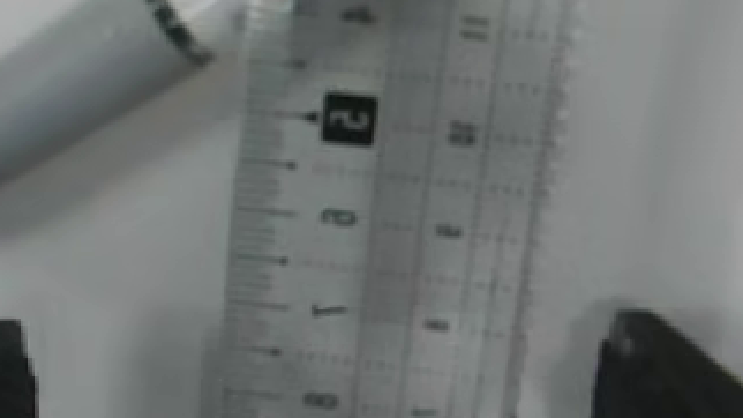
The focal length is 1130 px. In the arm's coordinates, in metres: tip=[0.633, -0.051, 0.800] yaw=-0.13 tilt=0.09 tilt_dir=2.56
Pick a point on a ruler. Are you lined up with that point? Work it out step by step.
Ruler: at (388, 178)
Going straight down, the gripper lands at: (309, 347)
Error right in the picture ≈ 0.008 m
Error up in the picture ≈ 0.022 m
Picture right, in the arm's axes = (cos(yaw), sin(yaw)) = (cos(-0.13), sin(-0.13)) = (0.992, -0.130)
Picture up, in the arm's axes = (-sin(yaw), cos(yaw)) = (0.130, 0.992)
Move = error right × picture right + error up × picture up = 0.008 × (0.992, -0.130) + 0.022 × (0.130, 0.992) = (0.011, 0.021) m
Target = tip + move = (0.633, -0.051) + (0.011, 0.021) = (0.644, -0.030) m
Distance to move = √(0.011² + 0.021²) = 0.024 m
Lined up (within 0.02 m)? 0.024 ≥ 0.02, so no
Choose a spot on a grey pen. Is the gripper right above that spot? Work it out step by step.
Grey pen: at (38, 98)
Going straight down, the gripper lands at: (309, 347)
Error right in the picture ≈ -0.027 m
Error up in the picture ≈ 0.029 m
Picture right, in the arm's axes = (cos(yaw), sin(yaw)) = (cos(-0.13), sin(-0.13)) = (0.992, -0.130)
Picture up, in the arm's axes = (-sin(yaw), cos(yaw)) = (0.130, 0.992)
Move = error right × picture right + error up × picture up = -0.027 × (0.992, -0.130) + 0.029 × (0.130, 0.992) = (-0.023, 0.032) m
Target = tip + move = (0.633, -0.051) + (-0.023, 0.032) = (0.610, -0.019) m
Distance to move = √((-0.023)² + 0.032²) = 0.039 m
Lined up (within 0.02 m)? 0.039 ≥ 0.02, so no
